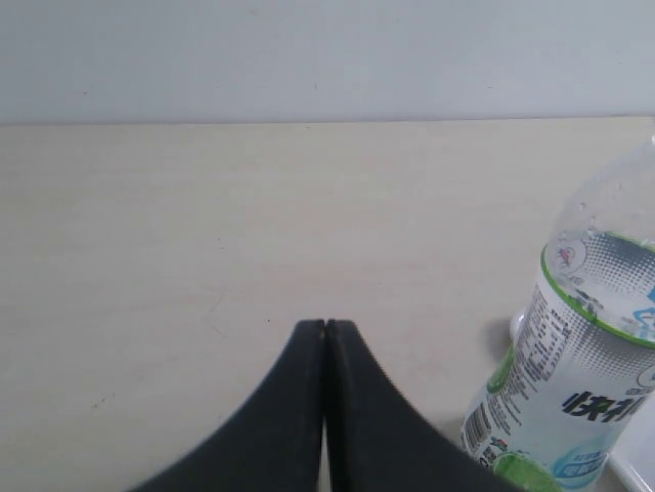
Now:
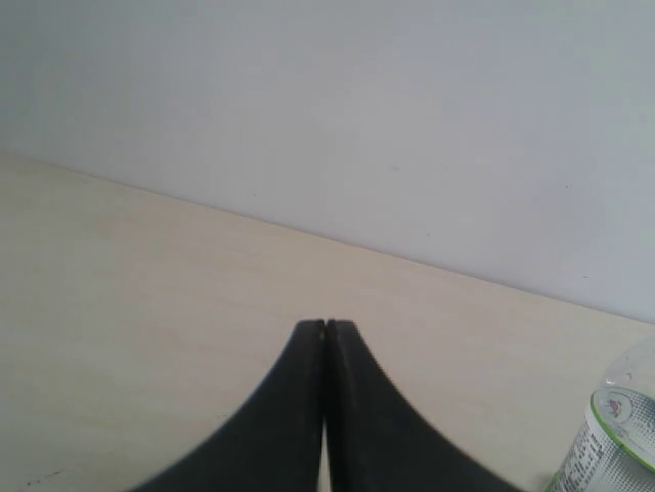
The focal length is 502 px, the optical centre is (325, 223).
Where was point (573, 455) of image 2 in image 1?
[530, 333]
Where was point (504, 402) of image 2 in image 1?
[434, 256]
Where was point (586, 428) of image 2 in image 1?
[543, 303]
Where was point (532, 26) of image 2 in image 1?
out of view
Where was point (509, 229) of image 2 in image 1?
[403, 56]
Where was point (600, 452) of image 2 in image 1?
[566, 331]
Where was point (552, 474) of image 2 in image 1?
[497, 320]
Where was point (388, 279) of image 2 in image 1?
[282, 153]
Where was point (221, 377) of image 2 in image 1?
[91, 348]
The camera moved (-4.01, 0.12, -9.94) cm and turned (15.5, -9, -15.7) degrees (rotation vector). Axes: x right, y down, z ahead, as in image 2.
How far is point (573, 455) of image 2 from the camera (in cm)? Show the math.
Match in image 1: (530, 333)
Lens distortion: small
Without the rotation = (530, 333) rotated by (-15.5, 9, 15.7) degrees = (595, 582)
Parallax in y = 582 − 455 = 127 px
Pixels from centre = 582 − 223 = 359 px
Depth = (focal length × move down − pixels from centre × move ahead) ÷ parallax = (502 × 0.12 − 359 × (-9.94)) ÷ 127 = (60.24 − (-3568.46)) ÷ 127 = 3628.7 ÷ 127 = 28.6 cm
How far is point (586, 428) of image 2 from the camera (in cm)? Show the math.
Match in image 1: (543, 303)
Lens distortion: small
Without the rotation = (543, 303) rotated by (-15.5, 9, 15.7) degrees = (617, 548)
Parallax in y = 548 − 428 = 120 px
Pixels from centre = 548 − 223 = 325 px
Depth = (focal length × move down − pixels from centre × move ahead) ÷ parallax = (502 × 0.12 − 325 × (-9.94)) ÷ 120 = (60.24 − (-3230.5)) ÷ 120 = 3290.74 ÷ 120 = 27.4 cm
